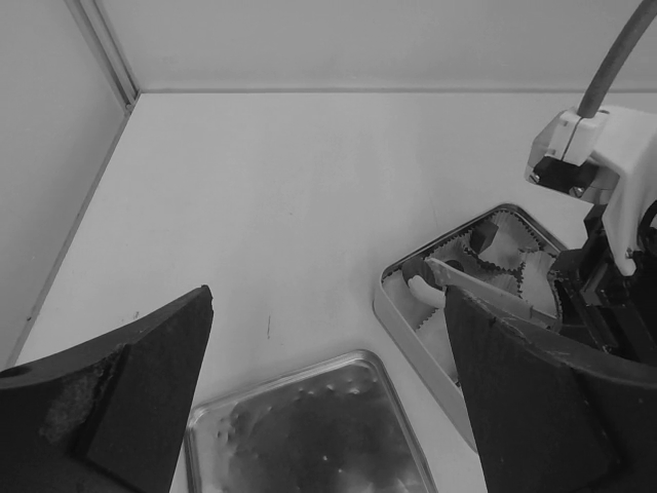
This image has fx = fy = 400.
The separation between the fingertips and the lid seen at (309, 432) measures 24 cm.
